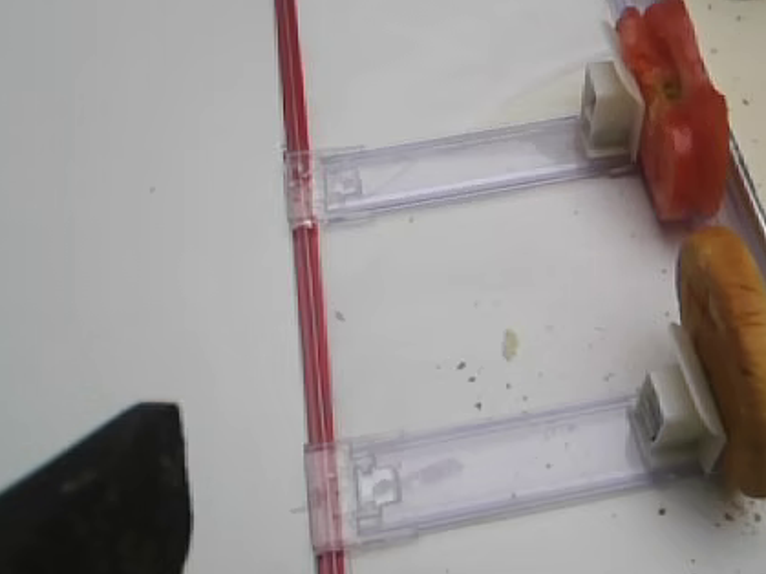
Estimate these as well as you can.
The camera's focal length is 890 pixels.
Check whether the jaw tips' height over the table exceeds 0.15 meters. yes
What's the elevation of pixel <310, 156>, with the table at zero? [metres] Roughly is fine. approx. 0.00 meters
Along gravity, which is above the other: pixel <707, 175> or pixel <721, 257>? pixel <721, 257>
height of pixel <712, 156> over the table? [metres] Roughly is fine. approx. 0.05 meters
